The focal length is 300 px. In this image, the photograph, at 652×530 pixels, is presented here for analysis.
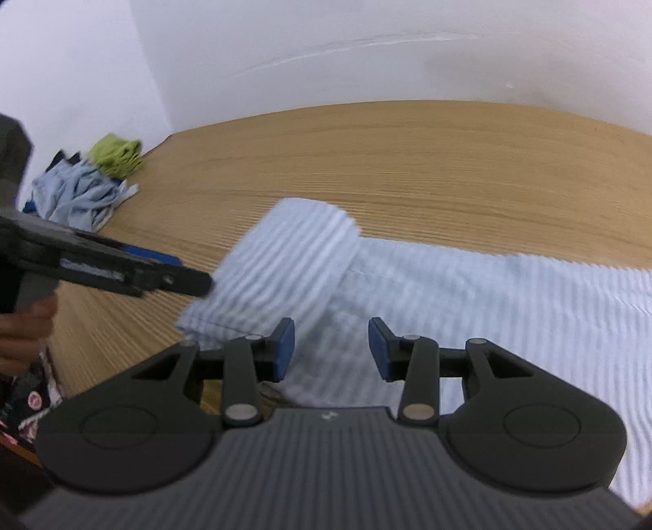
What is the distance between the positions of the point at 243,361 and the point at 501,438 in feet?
0.235

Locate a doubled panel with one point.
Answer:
(285, 261)

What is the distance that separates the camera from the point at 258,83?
0.714 metres

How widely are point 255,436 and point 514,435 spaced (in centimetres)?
5.3

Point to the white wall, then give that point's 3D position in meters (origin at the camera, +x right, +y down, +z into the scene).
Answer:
[367, 53], at (0.081, -0.512, 0.569)

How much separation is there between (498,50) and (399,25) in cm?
22.5

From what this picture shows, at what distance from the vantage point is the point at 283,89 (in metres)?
0.706

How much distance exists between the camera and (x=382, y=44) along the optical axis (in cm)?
54.2

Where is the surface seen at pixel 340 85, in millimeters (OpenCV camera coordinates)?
(20, -466, 649)

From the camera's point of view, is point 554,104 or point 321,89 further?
point 321,89

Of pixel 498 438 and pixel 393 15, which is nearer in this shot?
pixel 498 438

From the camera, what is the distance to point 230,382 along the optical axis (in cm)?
7.2

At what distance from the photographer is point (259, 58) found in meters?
0.657

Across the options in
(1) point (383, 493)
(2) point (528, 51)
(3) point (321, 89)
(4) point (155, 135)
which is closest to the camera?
(1) point (383, 493)

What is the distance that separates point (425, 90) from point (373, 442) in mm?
730

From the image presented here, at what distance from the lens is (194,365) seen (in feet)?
0.268

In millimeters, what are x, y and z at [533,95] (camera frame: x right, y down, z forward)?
(447, -397, 479)

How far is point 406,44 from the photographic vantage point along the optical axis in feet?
1.714

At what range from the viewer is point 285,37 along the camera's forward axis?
1.947 feet
